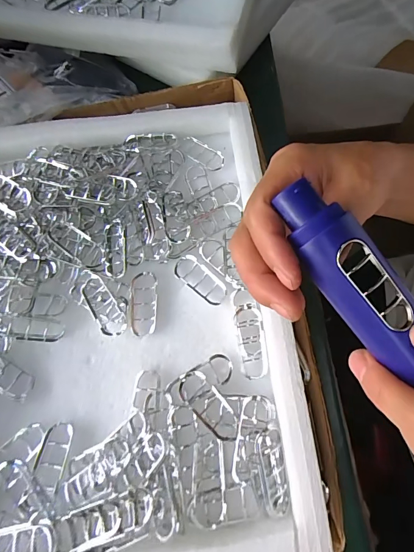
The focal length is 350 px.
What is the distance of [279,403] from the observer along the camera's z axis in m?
0.264

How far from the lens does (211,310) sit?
0.992ft

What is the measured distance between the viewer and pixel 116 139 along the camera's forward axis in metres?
0.333

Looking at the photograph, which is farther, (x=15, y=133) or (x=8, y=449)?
(x=15, y=133)

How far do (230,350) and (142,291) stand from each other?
0.288 feet

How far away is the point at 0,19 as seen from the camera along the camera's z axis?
348mm

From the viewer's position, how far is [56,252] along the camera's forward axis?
1.023 ft

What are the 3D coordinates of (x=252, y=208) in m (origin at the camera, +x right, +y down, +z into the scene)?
(0.026, -0.038, 0.187)

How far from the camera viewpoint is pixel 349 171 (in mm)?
196

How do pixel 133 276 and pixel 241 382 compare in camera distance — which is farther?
pixel 133 276

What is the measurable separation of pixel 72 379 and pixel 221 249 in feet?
0.496

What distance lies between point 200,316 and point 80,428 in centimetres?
11.3

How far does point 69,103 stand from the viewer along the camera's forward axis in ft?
1.200

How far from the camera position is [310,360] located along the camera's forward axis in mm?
290

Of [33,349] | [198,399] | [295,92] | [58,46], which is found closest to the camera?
[198,399]

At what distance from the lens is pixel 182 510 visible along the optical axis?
272mm

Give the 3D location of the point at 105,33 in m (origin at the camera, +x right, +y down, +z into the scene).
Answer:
(-0.104, -0.248, 0.326)

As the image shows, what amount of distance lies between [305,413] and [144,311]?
144 millimetres

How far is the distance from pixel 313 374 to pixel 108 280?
18.3cm

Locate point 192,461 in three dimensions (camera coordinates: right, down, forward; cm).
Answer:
(-0.6, 12.1, 27.5)

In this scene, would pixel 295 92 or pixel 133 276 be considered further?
pixel 295 92

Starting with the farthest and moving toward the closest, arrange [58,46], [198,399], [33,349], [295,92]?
[295,92], [58,46], [33,349], [198,399]

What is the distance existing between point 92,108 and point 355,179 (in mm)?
304
